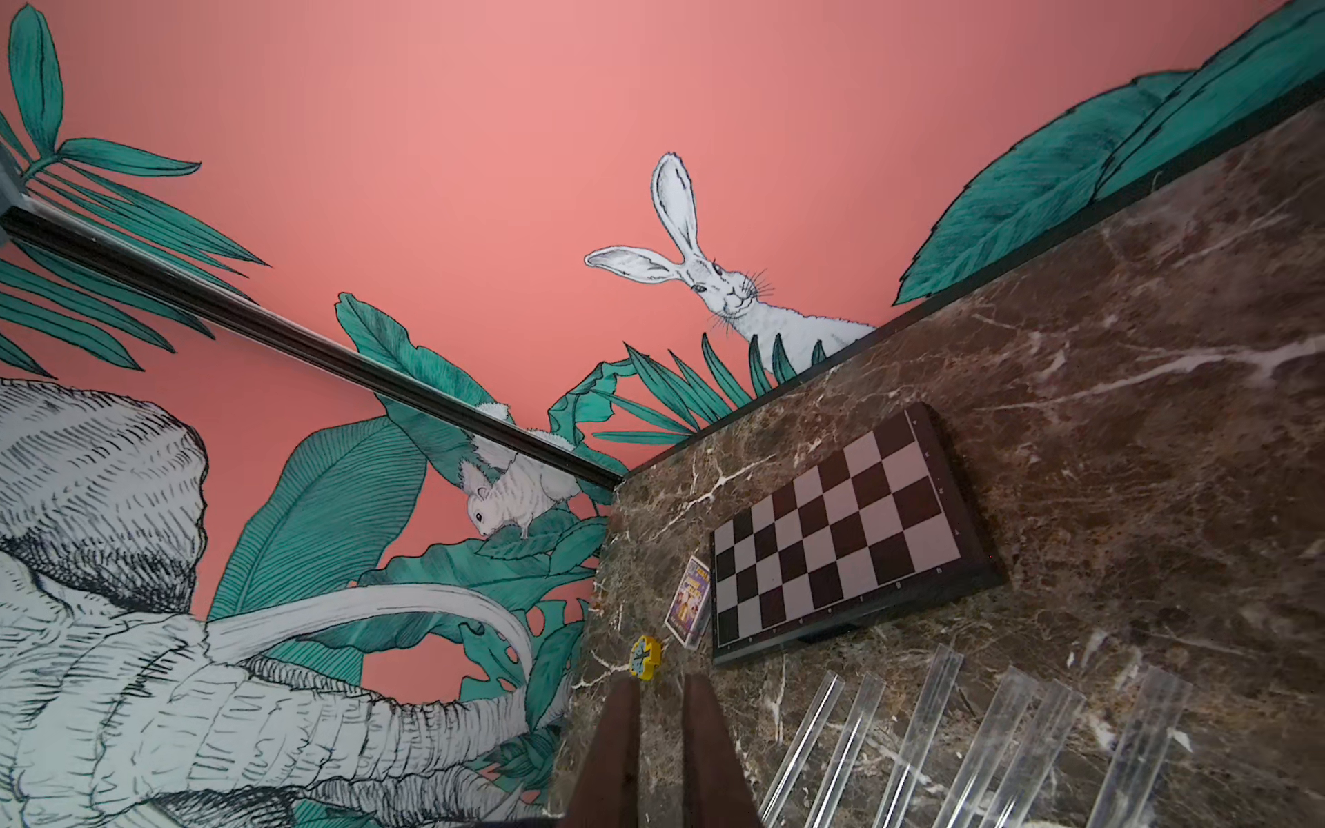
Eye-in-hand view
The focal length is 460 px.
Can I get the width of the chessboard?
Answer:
143 mm
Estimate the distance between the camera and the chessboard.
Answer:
389 mm
